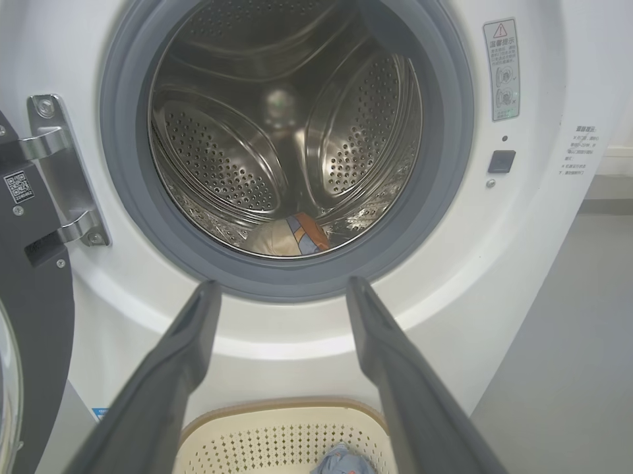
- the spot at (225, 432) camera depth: 43.1 centimeters
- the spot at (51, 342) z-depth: 24.6 centimeters
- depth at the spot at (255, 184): 68.0 centimeters
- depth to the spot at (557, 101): 28.4 centimeters
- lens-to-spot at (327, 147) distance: 65.9 centimeters
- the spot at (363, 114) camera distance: 63.4 centimeters
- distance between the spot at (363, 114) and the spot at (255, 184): 25.9 centimeters
